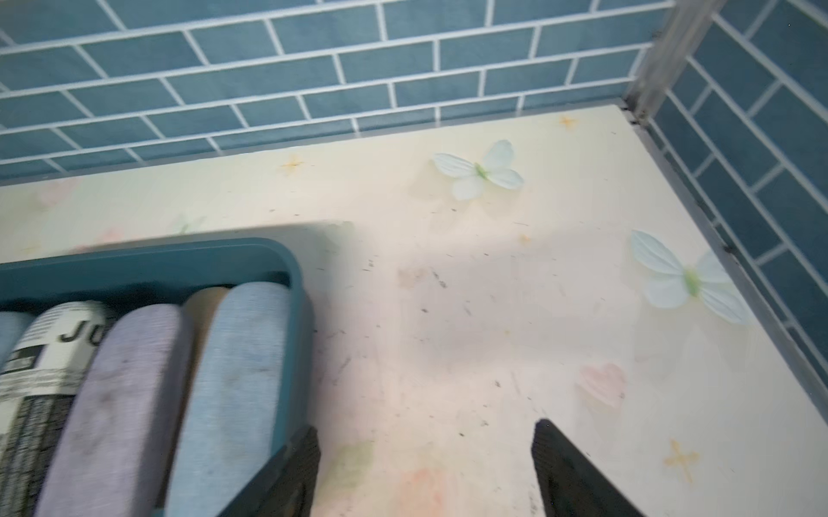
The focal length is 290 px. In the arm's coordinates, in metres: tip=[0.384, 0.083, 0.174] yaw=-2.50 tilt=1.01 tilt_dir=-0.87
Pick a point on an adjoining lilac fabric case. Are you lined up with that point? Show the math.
Adjoining lilac fabric case: at (105, 478)
Going straight down, the gripper lands at: (432, 444)
Gap right in the image ≈ -0.190 m
Gap up in the image ≈ -0.020 m
Image right, in the arm's axes = (cos(yaw), sin(yaw)) = (cos(-2.50), sin(-2.50)) = (-0.801, -0.598)
Image up, in the arm's axes = (-sin(yaw), cos(yaw)) = (0.598, -0.801)
Move = gap right · image right + gap up · image up = -0.190 · (-0.801, -0.598) + (-0.020) · (0.598, -0.801) = (0.140, 0.130) m
New position = tip + move = (0.384, 0.083) + (0.140, 0.130) = (0.524, 0.213) m
Distance to move = √(0.140² + 0.130²) = 0.191 m
Lined up (within 0.02 m)? 0.191 ≥ 0.02, so no
